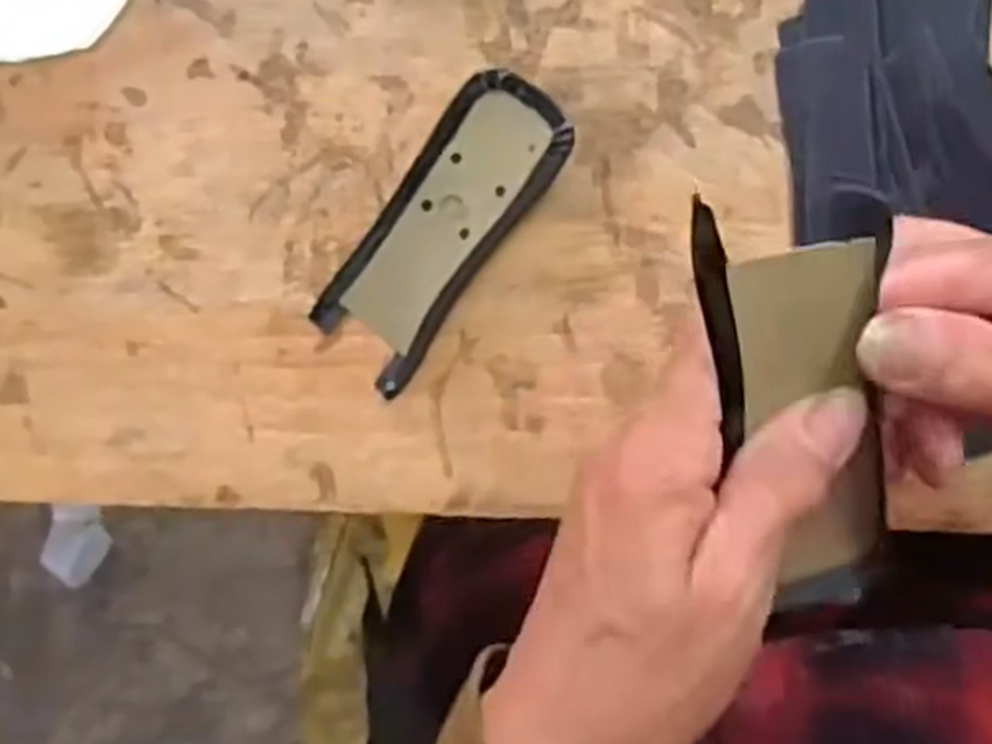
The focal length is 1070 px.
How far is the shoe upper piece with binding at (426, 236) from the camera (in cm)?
39.5
